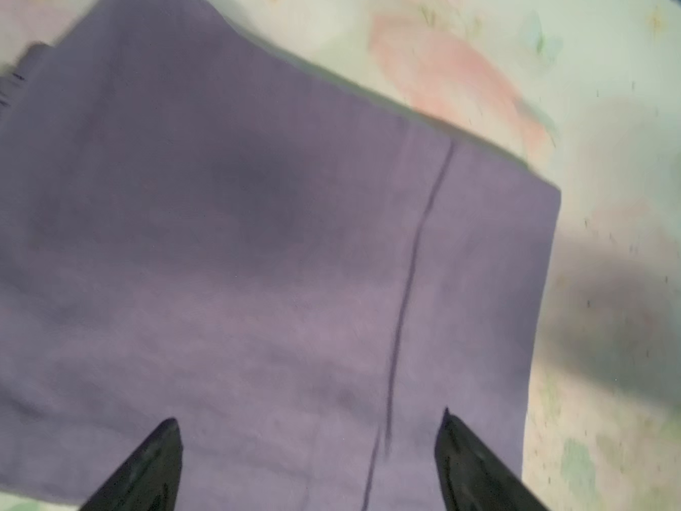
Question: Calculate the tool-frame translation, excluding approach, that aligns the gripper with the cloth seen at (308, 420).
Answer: left 0.3 cm, down 10.5 cm

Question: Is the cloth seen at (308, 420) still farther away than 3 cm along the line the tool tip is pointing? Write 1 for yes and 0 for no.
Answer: 1

